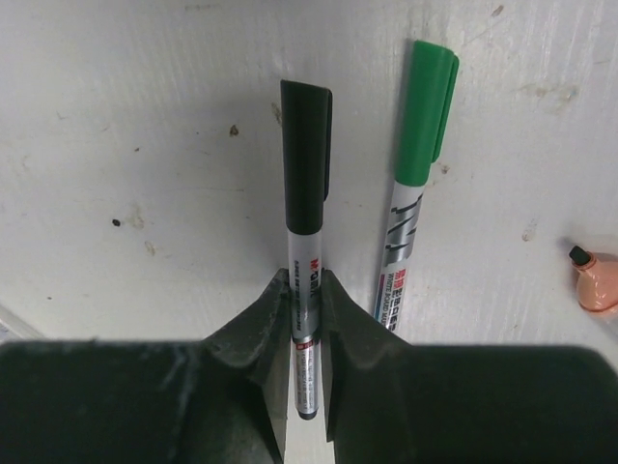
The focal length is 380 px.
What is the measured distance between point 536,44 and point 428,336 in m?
0.115

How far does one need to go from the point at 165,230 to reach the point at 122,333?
0.062 m

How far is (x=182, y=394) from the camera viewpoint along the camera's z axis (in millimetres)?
33

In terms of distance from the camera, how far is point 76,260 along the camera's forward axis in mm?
153

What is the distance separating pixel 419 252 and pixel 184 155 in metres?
0.093

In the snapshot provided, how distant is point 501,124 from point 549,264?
61mm

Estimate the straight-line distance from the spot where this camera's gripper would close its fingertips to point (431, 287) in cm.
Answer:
5.0

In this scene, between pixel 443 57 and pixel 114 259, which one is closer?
pixel 443 57

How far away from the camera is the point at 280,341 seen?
0.091 metres

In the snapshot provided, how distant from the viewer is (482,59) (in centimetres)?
11.1

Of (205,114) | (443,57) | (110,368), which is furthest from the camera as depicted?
(205,114)

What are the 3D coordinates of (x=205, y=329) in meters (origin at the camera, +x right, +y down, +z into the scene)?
(-0.047, 0.042, 0.168)

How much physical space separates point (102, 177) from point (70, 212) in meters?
0.022

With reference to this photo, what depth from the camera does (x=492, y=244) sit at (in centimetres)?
14.0

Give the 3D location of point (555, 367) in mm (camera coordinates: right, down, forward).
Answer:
(22, 12, 33)

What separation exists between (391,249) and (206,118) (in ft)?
0.255

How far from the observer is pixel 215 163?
5.14 inches

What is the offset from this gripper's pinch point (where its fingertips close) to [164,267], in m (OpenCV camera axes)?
(-0.058, -0.004, 0.003)

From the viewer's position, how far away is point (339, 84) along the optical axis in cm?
11.6

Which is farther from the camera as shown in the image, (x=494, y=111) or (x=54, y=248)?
(x=54, y=248)

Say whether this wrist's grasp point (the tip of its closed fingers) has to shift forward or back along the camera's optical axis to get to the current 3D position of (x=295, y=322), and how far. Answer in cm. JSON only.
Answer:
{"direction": "back", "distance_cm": 1.9}

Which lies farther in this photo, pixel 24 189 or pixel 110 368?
pixel 24 189

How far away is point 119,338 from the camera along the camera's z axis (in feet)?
0.569

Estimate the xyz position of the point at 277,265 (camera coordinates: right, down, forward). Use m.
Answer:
(-0.013, 0.012, 0.149)

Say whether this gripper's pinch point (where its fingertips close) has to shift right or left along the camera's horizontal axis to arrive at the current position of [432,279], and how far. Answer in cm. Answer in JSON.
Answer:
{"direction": "right", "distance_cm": 5.0}

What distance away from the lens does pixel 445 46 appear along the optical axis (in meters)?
0.110

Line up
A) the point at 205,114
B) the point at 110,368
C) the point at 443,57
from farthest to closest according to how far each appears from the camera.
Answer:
the point at 205,114, the point at 443,57, the point at 110,368
